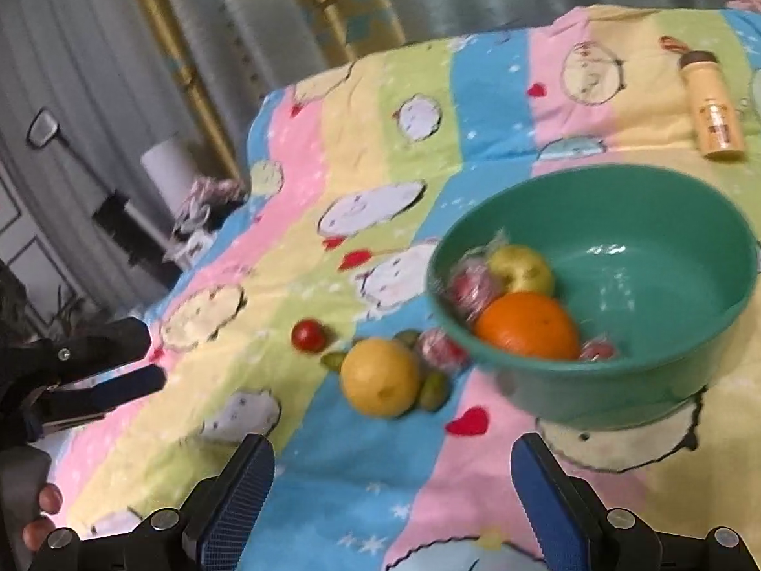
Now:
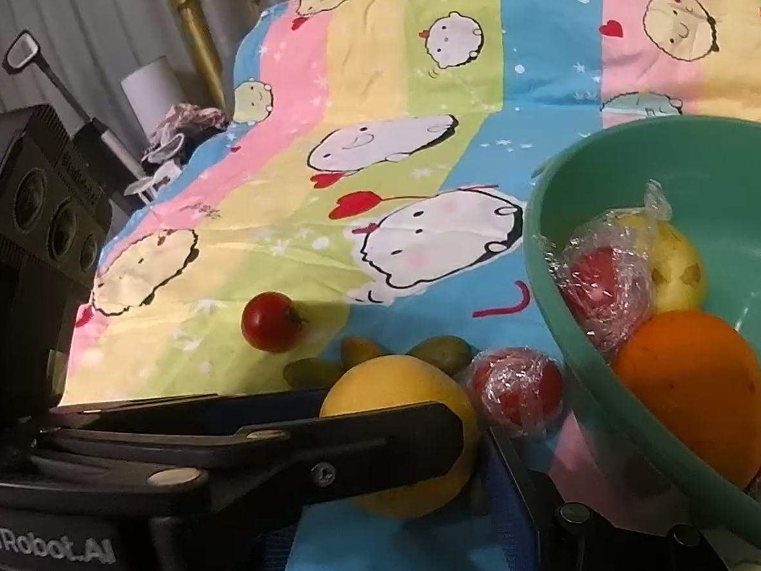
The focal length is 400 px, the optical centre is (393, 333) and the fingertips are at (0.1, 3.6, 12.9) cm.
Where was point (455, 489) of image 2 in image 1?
[410, 400]
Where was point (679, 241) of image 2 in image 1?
[524, 257]
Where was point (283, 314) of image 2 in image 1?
[319, 330]
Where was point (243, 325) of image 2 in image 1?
[292, 341]
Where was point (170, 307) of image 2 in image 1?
[233, 339]
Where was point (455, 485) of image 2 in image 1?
[410, 399]
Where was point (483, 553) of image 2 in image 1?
[430, 429]
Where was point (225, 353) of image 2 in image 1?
[280, 359]
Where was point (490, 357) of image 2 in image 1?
[425, 334]
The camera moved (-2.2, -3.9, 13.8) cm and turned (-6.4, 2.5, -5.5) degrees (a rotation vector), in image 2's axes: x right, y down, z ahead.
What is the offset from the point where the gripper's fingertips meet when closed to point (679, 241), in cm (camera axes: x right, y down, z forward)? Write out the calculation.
Same point in image 1: (524, 257)
Lens distortion: too large to triangulate
Estimated depth ≈ 12.0 cm
Right of the camera ≈ 10.8 cm
Down from the camera ≈ -3.5 cm
From the fingertips = (right, down, depth) - fingertips = (10.8, -3.5, 12.0) - (0.1, 3.6, 12.9) = (10.7, -7.1, -0.9) cm
Between the fingers? no
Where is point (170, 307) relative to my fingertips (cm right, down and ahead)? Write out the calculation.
Same point in image 1: (233, 339)
Lens distortion: too large to triangulate
Estimated depth ≈ 27.8 cm
Right of the camera ≈ -17.5 cm
Down from the camera ≈ -2.0 cm
From the fingertips = (right, down, depth) - fingertips = (-17.5, -2.0, 27.8) - (0.1, 3.6, 12.9) = (-17.6, -5.6, 14.9) cm
Between the fingers? no
